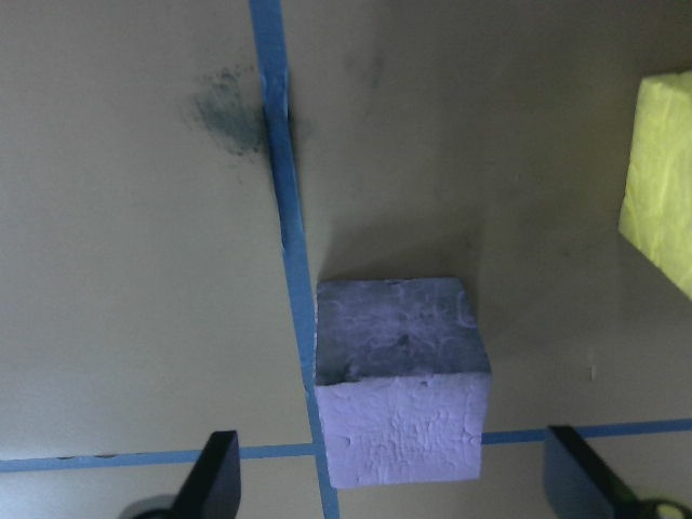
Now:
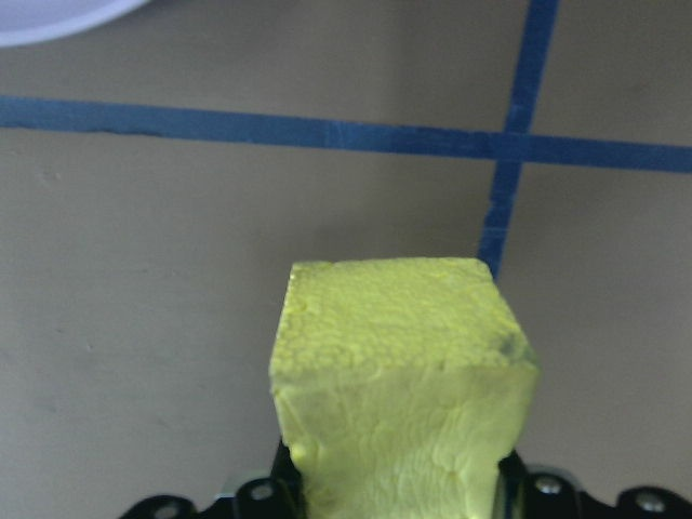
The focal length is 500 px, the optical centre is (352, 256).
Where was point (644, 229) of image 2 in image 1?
out of view
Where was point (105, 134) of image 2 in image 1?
out of view
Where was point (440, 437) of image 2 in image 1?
moved
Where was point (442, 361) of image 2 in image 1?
moved
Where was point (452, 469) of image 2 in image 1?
moved
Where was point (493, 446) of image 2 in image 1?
moved
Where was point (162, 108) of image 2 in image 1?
out of view
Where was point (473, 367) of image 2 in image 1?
moved
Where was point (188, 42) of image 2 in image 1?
out of view
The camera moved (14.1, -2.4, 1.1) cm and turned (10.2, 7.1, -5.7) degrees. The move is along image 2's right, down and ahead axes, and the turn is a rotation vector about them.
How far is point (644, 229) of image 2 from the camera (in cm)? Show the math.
In image 1: out of view, so can't triangulate
Depth by eye: about 19.6 cm
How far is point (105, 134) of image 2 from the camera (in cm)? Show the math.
In image 1: out of view, so can't triangulate
Depth by eye: about 16.5 cm
